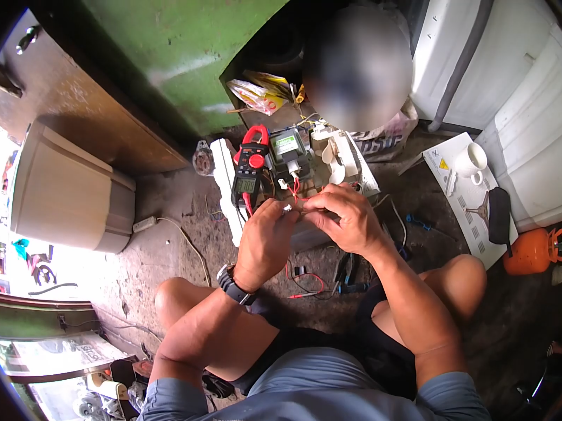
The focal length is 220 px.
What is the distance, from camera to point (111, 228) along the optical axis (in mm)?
854

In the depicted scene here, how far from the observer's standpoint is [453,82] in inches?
15.69

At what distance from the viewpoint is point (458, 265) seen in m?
0.308

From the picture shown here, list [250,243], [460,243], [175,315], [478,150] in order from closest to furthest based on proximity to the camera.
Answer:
[250,243] → [175,315] → [478,150] → [460,243]

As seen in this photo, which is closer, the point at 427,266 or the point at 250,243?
the point at 250,243

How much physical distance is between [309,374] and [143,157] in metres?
1.073

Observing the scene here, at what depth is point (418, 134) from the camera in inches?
30.90

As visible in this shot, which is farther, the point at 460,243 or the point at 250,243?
the point at 460,243

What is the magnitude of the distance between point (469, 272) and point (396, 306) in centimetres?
17.1

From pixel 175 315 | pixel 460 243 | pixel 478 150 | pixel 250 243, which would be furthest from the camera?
pixel 460 243

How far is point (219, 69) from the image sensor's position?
54.3 centimetres

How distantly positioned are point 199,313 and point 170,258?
2.441ft

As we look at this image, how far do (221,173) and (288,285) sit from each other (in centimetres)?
52.4

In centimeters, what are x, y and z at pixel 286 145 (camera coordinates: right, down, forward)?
(1.0, -13.1, 42.1)

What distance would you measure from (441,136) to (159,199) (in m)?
1.446

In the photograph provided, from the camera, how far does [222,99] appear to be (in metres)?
0.684

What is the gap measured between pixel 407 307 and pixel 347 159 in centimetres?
30.5

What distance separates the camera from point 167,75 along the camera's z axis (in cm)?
53.9

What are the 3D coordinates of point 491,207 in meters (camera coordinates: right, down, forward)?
(0.682, -0.006, 0.450)

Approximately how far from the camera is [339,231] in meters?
0.313

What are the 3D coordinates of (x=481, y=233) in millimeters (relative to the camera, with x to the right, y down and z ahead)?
(630, 78, 459)

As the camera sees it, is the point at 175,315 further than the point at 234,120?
No

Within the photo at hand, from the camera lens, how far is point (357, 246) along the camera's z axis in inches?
12.08
